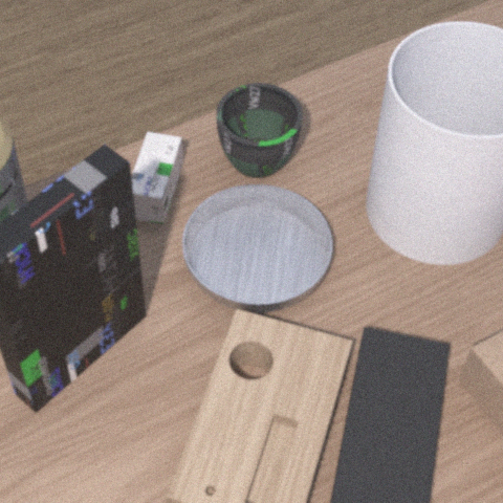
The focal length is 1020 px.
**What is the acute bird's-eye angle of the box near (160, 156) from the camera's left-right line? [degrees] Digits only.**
79

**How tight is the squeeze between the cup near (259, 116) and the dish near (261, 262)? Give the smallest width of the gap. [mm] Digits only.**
14

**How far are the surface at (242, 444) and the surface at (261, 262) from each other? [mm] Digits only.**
136

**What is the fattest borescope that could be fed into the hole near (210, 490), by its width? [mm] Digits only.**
6

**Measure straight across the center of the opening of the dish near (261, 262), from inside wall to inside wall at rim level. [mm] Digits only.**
89

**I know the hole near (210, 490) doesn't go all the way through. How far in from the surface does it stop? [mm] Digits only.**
6

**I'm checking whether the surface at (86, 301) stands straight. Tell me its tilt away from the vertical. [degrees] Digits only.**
0

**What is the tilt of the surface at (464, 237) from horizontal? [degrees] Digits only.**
89

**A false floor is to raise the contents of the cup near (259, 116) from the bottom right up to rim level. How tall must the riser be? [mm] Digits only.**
41

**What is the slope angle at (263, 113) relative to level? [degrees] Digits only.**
77

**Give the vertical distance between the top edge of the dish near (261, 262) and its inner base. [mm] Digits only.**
15

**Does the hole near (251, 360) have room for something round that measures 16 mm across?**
Yes

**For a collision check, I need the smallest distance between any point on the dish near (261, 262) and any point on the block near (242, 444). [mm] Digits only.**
9

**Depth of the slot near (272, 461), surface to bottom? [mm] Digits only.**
10

